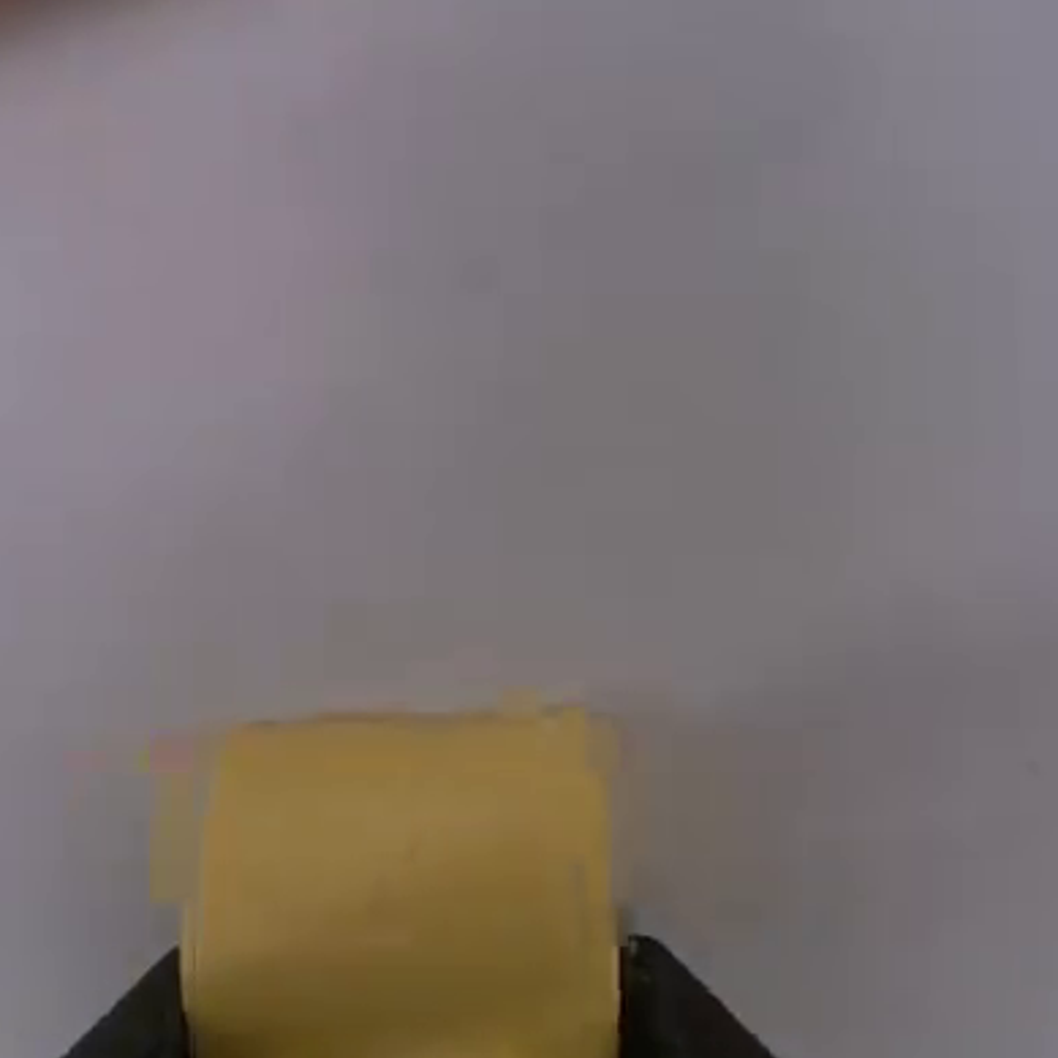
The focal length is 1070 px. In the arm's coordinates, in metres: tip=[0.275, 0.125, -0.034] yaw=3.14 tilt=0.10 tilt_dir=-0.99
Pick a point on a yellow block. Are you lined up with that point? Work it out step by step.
Yellow block: at (406, 885)
Going straight down, the gripper lands at: (421, 1002)
Error right in the image ≈ 0.000 m
Error up in the image ≈ 0.022 m
Image right, in the arm's axes = (cos(yaw), sin(yaw)) = (cos(3.14), sin(3.14)) = (-1.000, 0.002)
Image up, in the arm's axes = (-sin(yaw), cos(yaw)) = (-0.002, -1.000)
Move = error right × image right + error up × image up = 0.000 × (-1.000, 0.002) + 0.022 × (-0.002, -1.000) = (0.000, -0.022) m
Target = tip + move = (0.275, 0.125) + (0.000, -0.022) = (0.275, 0.103) m
Distance to move = √(0.000² + (-0.022)²) = 0.022 m
Lined up (within 0.02 m)? 0.022 ≥ 0.02, so no
